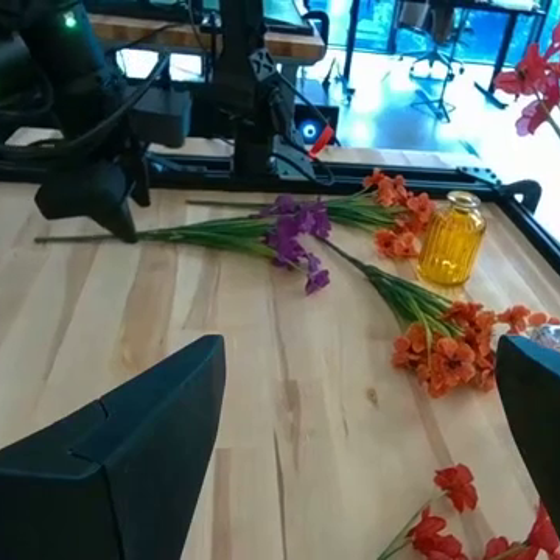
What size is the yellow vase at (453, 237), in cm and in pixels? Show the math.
Actual size ~ 10.4 cm
Opposite edges: (439, 284), (467, 193)
Size in pixels = sqrt((467 - 439)**2 + (284 - 193)**2) = 95 px
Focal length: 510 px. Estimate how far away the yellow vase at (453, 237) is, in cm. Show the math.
Distance from the camera = focal length * actual size / size in pixels = 510 * 10.4 / 95 = 55.8 cm
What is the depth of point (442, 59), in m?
4.53
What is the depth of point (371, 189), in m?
0.71
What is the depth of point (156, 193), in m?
0.67
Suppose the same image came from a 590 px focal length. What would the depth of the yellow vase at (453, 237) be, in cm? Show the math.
Distance from the camera = focal length * actual size / size in pixels = 590 * 10.4 / 95 = 64.6 cm
